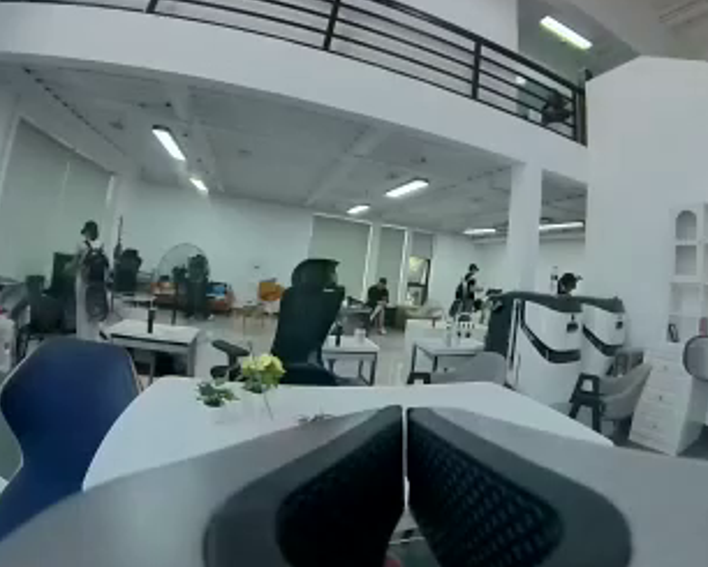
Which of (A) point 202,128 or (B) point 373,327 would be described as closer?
(A) point 202,128

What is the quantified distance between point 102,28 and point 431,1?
118.47 inches

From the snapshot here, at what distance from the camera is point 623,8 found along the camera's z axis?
10.935 ft

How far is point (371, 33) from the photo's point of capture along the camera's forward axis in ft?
8.718

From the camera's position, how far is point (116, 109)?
11.109 ft

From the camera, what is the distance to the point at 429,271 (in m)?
5.612

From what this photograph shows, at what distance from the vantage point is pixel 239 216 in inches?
238.34

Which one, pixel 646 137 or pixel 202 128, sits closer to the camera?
pixel 646 137

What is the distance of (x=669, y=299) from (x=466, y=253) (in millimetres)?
3505

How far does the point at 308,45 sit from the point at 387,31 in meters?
0.785

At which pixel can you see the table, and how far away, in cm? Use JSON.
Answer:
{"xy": [174, 438], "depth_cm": 67.0}

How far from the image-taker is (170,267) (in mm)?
4126

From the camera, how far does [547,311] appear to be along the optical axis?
2291 mm

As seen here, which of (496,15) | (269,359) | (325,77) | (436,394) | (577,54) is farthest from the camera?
(577,54)

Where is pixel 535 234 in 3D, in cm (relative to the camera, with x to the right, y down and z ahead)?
(174.2, -44.5, 304.9)

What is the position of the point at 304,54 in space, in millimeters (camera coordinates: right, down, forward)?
(-416, -1724, 2316)

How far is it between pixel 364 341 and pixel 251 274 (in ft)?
12.782

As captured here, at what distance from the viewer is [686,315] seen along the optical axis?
2.058 metres
